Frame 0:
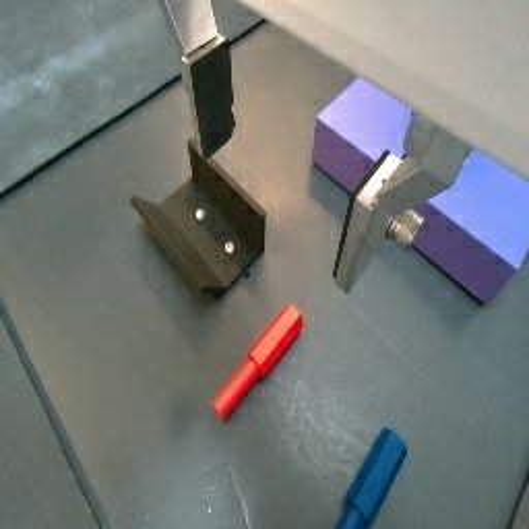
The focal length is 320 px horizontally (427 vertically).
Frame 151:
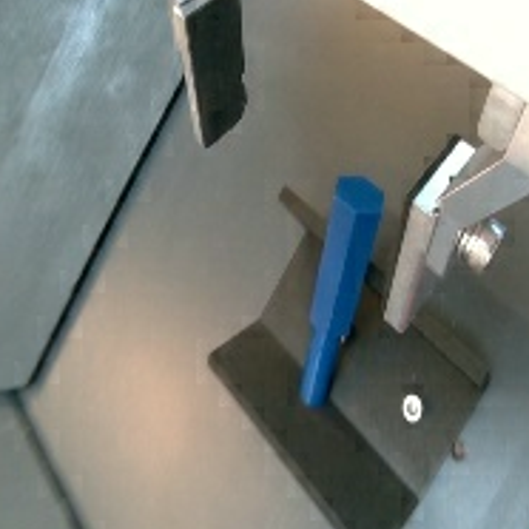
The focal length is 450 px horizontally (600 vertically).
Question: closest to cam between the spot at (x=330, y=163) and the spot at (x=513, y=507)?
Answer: The spot at (x=513, y=507).

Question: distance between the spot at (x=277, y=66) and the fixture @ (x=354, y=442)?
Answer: 19.7 centimeters.

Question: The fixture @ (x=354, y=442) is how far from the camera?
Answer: 23.1 centimeters.

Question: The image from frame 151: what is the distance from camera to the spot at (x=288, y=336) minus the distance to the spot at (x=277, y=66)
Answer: -5.0 centimeters.

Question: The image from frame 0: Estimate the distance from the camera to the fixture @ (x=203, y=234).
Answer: 35.9 centimeters.

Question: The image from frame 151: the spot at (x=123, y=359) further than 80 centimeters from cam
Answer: No.

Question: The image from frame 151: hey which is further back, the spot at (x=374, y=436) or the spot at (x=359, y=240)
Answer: The spot at (x=374, y=436).

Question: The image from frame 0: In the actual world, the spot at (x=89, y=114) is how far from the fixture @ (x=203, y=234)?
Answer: 22.1 centimeters.

